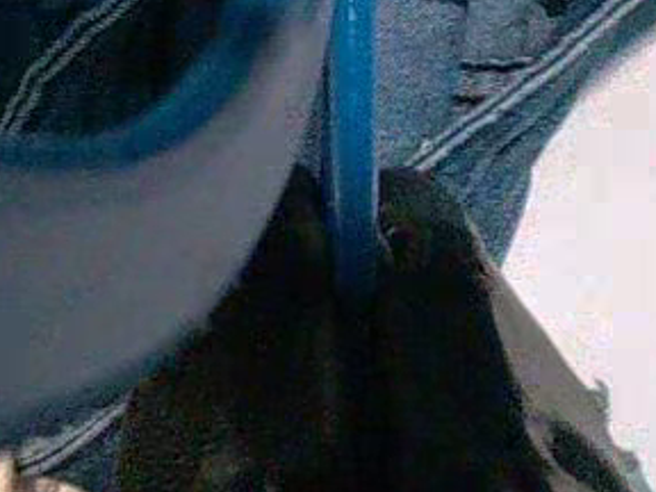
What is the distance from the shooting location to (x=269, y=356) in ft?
0.215

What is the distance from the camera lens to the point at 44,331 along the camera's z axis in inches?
2.26

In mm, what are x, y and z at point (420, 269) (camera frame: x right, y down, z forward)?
(7, 2, 73)

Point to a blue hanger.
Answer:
(345, 39)

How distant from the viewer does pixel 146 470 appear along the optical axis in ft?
0.210

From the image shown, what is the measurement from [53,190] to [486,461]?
1.23 inches

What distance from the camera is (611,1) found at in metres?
0.168

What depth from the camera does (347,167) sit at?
77 millimetres

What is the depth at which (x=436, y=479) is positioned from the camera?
0.060 meters

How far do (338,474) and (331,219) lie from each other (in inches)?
0.86

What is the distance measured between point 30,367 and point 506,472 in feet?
0.097

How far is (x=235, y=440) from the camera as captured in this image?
0.203 ft

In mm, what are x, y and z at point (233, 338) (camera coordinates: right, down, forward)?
(-7, 6, 67)

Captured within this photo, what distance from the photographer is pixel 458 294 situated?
7.1cm

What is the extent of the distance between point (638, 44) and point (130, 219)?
148 millimetres
